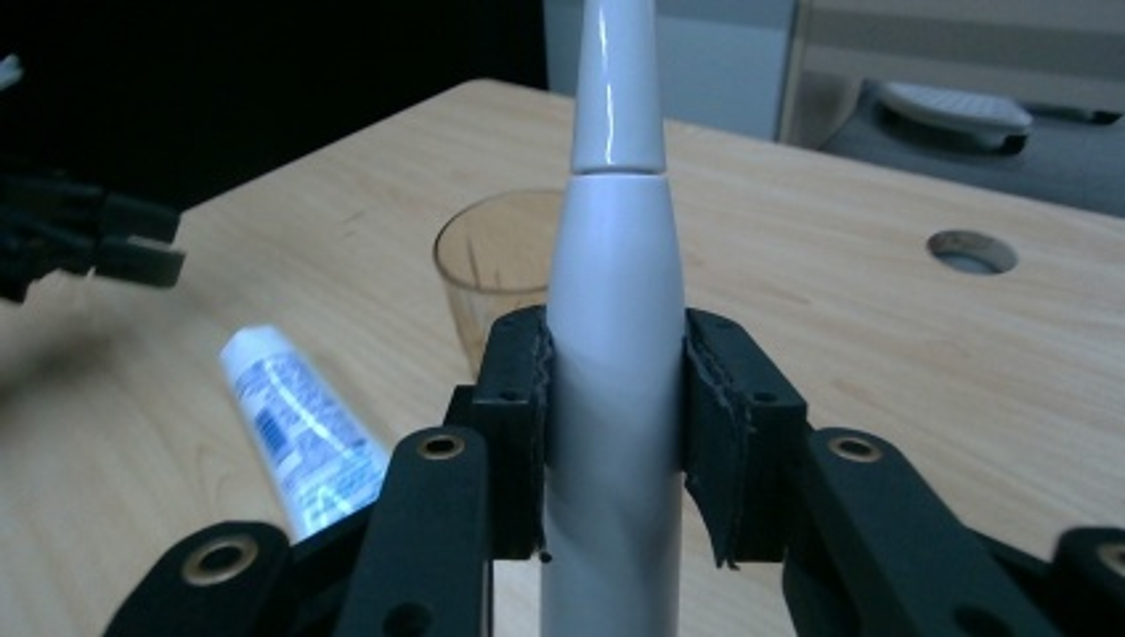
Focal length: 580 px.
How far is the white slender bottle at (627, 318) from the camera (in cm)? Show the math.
Real size ≈ 2.2 cm
Opposite edges: (547, 317), (682, 320)
Size in pixels = √((682 − 547)² + (320 − 317)²) = 135 px
Depth = focal length × real size / size in pixels = 580 × 2.2 / 135 = 9.5 cm
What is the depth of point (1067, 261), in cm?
35.0
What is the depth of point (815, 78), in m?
1.43
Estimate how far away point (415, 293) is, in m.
0.39
